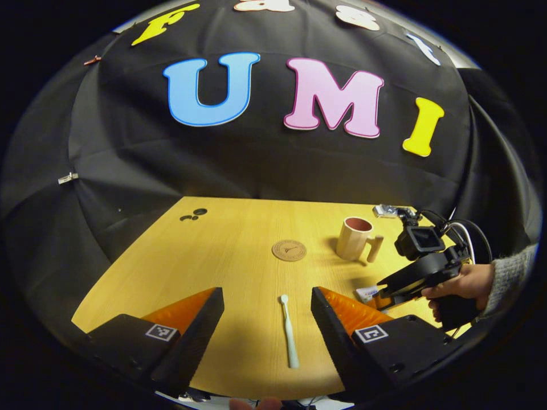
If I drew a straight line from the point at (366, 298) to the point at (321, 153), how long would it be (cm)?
roughly 52.9 cm

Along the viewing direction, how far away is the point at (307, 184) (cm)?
That's 69.4 cm.

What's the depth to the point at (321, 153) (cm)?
Looks like 60.9 cm.

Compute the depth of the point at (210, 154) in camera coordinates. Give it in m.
Approximately 0.606 m.

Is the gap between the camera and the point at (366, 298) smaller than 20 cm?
no

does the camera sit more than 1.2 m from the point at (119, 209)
no

